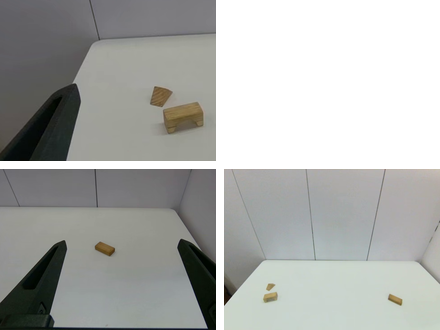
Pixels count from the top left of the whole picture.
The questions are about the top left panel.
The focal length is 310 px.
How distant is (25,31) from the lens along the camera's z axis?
2.819 feet

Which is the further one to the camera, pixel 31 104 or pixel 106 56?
pixel 31 104

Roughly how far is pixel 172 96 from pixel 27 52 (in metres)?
0.48

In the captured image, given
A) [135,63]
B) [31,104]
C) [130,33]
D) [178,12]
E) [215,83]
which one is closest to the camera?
[215,83]

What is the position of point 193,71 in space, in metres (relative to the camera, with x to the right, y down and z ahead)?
(0.175, -0.019, 0.611)

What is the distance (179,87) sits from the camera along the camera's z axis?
57.5 centimetres

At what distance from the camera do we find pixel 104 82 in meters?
0.64

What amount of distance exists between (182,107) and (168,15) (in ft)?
1.07

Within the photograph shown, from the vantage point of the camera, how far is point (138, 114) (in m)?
0.54

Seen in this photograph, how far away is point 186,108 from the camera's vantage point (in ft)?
1.56

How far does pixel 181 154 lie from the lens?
438 mm

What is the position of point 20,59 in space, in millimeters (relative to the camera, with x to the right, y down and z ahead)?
(-231, -54, 918)

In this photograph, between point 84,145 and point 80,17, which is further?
point 80,17

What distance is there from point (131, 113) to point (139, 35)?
299mm

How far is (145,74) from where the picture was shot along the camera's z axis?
635mm

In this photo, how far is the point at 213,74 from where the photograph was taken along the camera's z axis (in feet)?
1.93

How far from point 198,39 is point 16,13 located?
0.45 metres
